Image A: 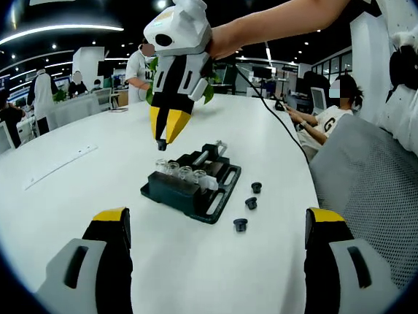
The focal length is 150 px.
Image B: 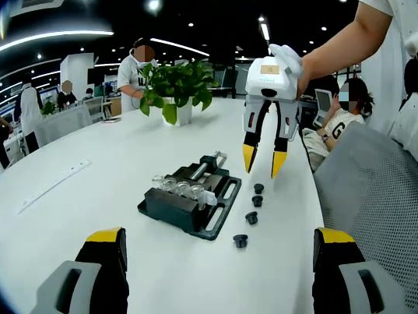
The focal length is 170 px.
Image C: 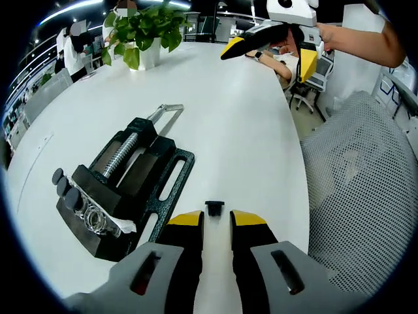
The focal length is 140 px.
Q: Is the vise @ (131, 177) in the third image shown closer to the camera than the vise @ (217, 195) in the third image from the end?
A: yes
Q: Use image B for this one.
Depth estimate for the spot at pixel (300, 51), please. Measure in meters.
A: 4.39
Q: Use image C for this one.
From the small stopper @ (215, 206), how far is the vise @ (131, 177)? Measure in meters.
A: 0.09
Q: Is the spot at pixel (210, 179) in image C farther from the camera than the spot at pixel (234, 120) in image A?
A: no
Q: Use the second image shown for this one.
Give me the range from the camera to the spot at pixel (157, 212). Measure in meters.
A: 0.22
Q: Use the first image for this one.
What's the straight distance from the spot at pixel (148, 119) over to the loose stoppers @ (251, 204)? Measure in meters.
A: 0.64
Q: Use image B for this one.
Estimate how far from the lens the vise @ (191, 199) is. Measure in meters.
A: 0.22
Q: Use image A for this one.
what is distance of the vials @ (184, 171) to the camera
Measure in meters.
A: 0.22
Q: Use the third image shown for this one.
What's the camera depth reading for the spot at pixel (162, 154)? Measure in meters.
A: 0.14
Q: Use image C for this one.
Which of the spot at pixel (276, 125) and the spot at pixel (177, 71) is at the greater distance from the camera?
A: spot at pixel (177, 71)
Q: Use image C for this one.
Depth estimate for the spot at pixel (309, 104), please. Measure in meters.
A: 1.99
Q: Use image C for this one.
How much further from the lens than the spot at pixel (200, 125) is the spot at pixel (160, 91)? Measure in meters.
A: 0.07
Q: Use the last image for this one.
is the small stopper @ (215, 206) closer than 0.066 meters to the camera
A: no
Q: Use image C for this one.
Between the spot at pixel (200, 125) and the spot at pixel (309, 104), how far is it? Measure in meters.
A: 2.66
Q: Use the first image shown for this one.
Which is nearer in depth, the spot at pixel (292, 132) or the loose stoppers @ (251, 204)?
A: loose stoppers @ (251, 204)
